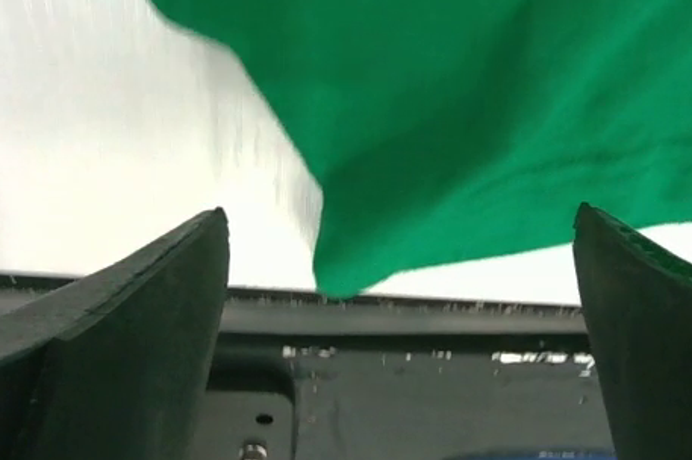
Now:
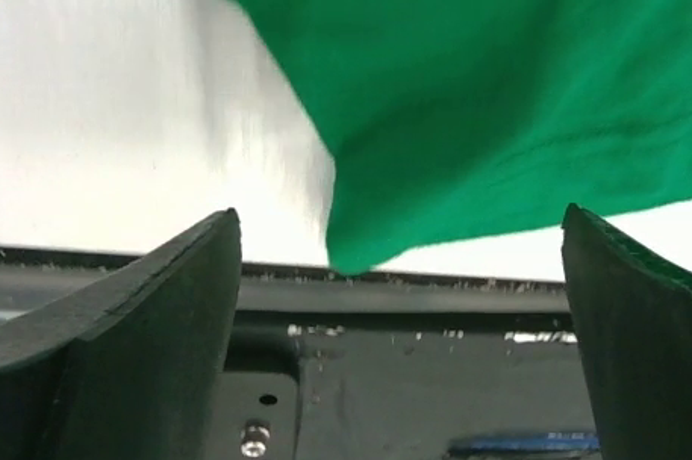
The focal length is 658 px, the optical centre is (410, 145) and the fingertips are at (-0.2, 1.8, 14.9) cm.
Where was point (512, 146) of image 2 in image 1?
[489, 174]
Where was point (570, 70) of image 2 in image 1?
[539, 104]
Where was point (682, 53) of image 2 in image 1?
[644, 87]
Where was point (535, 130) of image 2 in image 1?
[510, 160]
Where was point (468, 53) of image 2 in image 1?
[443, 90]
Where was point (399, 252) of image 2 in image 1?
[385, 276]
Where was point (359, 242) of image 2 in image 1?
[346, 267]
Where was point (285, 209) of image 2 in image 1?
[276, 237]
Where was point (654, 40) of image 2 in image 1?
[618, 75]
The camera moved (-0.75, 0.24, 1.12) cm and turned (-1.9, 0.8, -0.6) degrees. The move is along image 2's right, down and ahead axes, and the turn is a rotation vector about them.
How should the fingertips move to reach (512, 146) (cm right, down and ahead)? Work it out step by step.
Match in image 1: (489, 174)
Lens distortion: small
Without the rotation = (489, 174) rotated by (1.9, -0.8, 0.6) degrees = (479, 153)
Shift in x = 479 - 512 = -33 px
Pixels from centre = 479 - 410 = 69 px
Depth = (focal length * move right - pixels from centre * move ahead) / shift = (658 * (-0.75) - 69 * 1.12) / (-33) = (-493.5 - 77.28) / (-33) = -570.78 / (-33) = 17.3 cm
Right of the camera = (x - centre x) * depth / focal length = (512 - 410) * 17.3 / 658 = 2.7 cm
Down from the camera = (y - centre y) * depth / focal length = (146 - 145) * 17.3 / 658 = 0.0 cm
From the fingertips = (right, down, depth) - fingertips = (2.7, 0.0, 17.3) - (-0.2, 1.8, 14.9) = (2.9, -1.8, 2.4) cm
Between the fingers? no
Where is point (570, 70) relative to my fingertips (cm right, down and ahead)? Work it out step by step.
Match in image 1: (539, 104)
Lens distortion: small
Without the rotation = (539, 104) rotated by (1.9, -0.8, 0.6) degrees = (530, 83)
Shift in x = 530 - 570 = -40 px
Pixels from centre = 530 - 410 = 120 px
Depth = (focal length * move right - pixels from centre * move ahead) / shift = (658 * (-0.75) - 120 * 1.12) / (-40) = (-493.5 - 134.4) / (-40) = -627.9 / (-40) = 15.7 cm
Right of the camera = (x - centre x) * depth / focal length = (570 - 410) * 15.7 / 658 = 3.8 cm
Down from the camera = (y - centre y) * depth / focal length = (70 - 145) * 15.7 / 658 = -1.8 cm
From the fingertips = (right, down, depth) - fingertips = (3.8, -1.8, 15.7) - (-0.2, 1.8, 14.9) = (4.0, -3.6, 0.8) cm
Between the fingers? no
